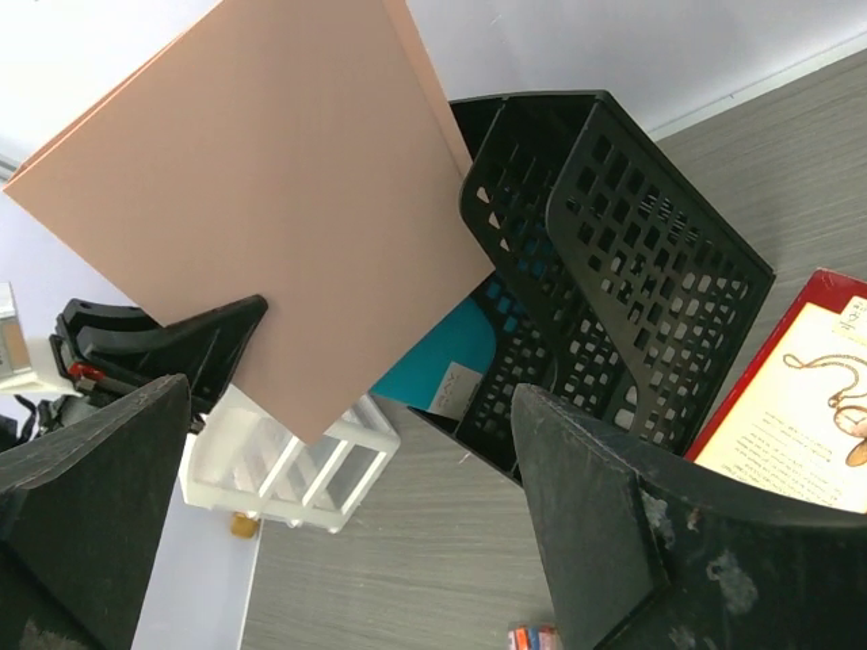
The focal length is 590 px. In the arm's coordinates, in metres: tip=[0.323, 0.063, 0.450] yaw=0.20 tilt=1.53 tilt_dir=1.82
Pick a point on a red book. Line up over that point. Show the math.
Red book: pixel (816, 432)
Spot straight below the gripper: (860, 609)
Error right in the image: about 0.028 m (measured in the arm's xy plane; from this camera angle, the point appears left of the landing spot)
Error up in the image: about 0.103 m
Image right, in the arm's axes = (cos(yaw), sin(yaw)) = (cos(0.20), sin(0.20)) = (0.980, 0.199)
Image up, in the arm's axes = (-sin(yaw), cos(yaw)) = (-0.199, 0.980)
Move = error right * image right + error up * image up = 0.028 * (0.980, 0.199) + 0.103 * (-0.199, 0.980) = (0.007, 0.107) m
Goal = tip + move = (0.323, 0.063) + (0.007, 0.107) = (0.330, 0.170) m
Distance to move = sqrt(0.007^2 + 0.107^2) = 0.107 m
Lined up before the move (within 0.02 m)? 0.107 >= 0.02, so no
